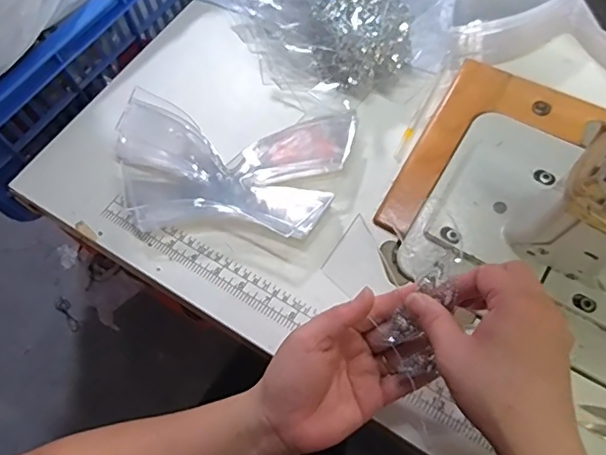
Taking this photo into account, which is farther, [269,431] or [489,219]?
[489,219]

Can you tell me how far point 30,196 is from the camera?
508 millimetres

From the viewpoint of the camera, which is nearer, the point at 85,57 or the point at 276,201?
the point at 276,201

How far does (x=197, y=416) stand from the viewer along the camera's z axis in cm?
38.1

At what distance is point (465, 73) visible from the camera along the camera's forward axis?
1.664ft

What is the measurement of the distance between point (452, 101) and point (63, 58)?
385 millimetres

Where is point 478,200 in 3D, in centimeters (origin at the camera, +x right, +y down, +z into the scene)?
(15.1, -2.3, 45.4)

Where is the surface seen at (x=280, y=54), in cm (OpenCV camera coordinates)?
(-2.4, -18.4, 56.3)

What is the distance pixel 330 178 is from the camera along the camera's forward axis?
19.39 inches

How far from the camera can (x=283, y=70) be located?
554 millimetres

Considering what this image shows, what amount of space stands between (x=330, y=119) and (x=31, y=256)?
1065 millimetres

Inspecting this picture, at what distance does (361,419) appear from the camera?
1.191 feet

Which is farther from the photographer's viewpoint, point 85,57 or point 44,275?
point 44,275

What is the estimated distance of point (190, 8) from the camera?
2.005 feet

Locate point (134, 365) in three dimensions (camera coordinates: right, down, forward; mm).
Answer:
(-380, 311, 1197)

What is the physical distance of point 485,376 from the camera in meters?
0.281

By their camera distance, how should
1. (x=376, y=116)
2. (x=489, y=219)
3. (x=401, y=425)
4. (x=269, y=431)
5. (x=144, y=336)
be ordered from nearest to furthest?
1. (x=269, y=431)
2. (x=401, y=425)
3. (x=489, y=219)
4. (x=376, y=116)
5. (x=144, y=336)

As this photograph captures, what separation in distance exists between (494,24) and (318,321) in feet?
1.167

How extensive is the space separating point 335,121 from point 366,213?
95 mm

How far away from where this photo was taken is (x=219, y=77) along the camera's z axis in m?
0.558

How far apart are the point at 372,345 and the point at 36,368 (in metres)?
1.071

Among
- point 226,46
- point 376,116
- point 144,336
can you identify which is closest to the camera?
point 376,116

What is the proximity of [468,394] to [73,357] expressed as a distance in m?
1.121
